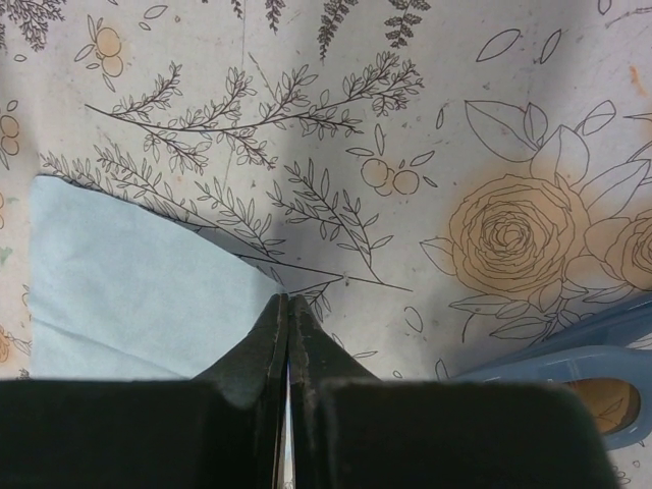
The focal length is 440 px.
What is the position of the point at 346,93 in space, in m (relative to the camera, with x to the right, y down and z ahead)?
(0.006, -0.048, 0.141)

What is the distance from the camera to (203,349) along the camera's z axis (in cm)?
18.6

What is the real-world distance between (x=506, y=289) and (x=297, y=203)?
76mm

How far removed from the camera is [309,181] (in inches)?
6.00

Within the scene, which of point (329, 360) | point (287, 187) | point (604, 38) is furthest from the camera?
point (287, 187)

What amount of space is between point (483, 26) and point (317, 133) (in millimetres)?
57

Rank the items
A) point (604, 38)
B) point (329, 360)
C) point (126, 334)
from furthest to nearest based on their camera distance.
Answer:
point (126, 334)
point (604, 38)
point (329, 360)

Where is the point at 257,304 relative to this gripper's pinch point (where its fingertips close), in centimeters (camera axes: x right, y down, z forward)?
(-1.5, 0.3, 2.4)

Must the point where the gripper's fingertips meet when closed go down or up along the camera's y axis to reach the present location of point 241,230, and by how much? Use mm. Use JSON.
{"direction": "up", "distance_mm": 25}

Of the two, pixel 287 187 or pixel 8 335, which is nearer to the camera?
pixel 287 187

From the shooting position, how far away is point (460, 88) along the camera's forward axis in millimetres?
134

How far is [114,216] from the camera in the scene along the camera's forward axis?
0.174 meters

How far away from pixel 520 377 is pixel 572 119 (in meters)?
0.075

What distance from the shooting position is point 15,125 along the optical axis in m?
0.170

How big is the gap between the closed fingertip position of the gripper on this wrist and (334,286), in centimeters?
2.2

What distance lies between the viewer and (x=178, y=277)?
6.95 inches

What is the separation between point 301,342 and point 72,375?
17.2cm

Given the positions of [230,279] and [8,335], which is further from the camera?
[8,335]

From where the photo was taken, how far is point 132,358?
197 millimetres

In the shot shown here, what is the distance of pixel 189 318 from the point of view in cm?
18.2

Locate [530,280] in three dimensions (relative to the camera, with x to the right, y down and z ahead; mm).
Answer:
(66, 12, 148)

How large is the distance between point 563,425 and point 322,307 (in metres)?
0.137

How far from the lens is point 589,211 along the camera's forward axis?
138 millimetres

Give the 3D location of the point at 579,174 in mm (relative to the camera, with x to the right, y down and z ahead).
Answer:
(74, -21, 135)

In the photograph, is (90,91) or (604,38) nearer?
(604,38)

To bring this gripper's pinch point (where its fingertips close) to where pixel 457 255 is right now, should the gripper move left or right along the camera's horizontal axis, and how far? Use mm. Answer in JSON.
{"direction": "right", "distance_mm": 56}

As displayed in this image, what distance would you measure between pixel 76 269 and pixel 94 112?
0.070 m
